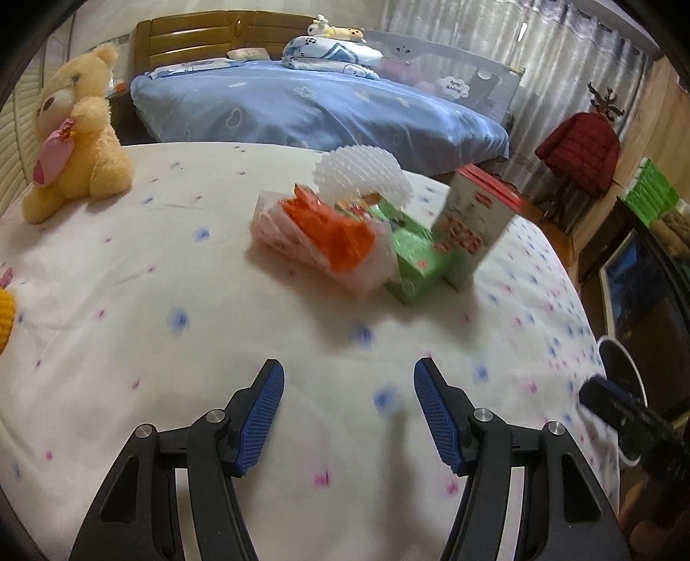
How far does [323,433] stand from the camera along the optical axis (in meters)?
0.12

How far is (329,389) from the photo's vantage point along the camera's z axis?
0.13 meters

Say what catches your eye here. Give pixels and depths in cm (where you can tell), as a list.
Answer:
- green box [414, 254]: 16.6 cm
- flowered bed sheet [173, 301]: 14.0 cm
- blue bed [319, 107]: 38.0 cm
- yellow teddy bear [73, 129]
- white foam net [362, 168]

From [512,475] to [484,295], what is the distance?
14.2 cm

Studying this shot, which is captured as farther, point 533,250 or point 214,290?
point 533,250

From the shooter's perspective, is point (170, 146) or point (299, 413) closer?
point (299, 413)

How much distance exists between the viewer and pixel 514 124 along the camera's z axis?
5.400ft

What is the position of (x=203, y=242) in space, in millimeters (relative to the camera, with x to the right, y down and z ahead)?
(-108, -40, 174)

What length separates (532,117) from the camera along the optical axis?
1495 mm

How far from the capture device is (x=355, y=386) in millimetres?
135

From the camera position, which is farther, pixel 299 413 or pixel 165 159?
pixel 165 159

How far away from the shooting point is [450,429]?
72mm

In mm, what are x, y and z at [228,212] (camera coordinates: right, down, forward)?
(-101, -70, 200)

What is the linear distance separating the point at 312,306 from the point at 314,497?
109mm

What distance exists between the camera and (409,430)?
12.4 cm

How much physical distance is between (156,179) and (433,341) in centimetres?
31.2

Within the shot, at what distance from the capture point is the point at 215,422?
0.230 feet

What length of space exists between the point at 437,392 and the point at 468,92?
81.45 inches
